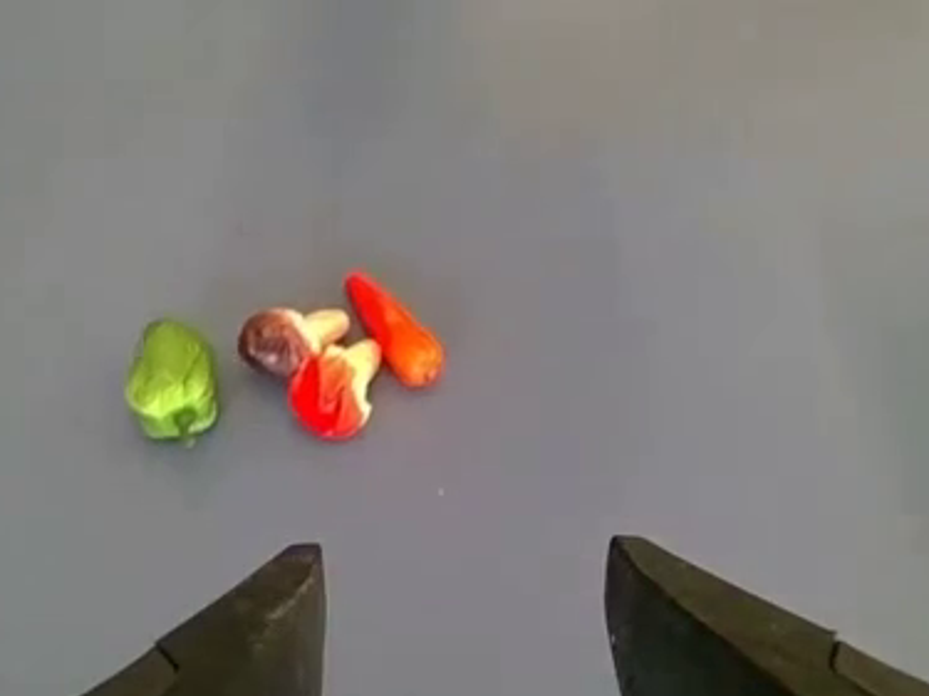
**Question:** If the column index for the green pepper at column 169, row 387 were accidentally copied from the red pepper at column 412, row 348, would it be too large or too small, with columns numbered left to right?
a) too small b) too large
**Answer:** b

**Question:** If the image's left-right axis were reversed, which side of the green pepper at column 169, row 387 would the red pepper at column 412, row 348 be on: right or left?
a) left b) right
**Answer:** a

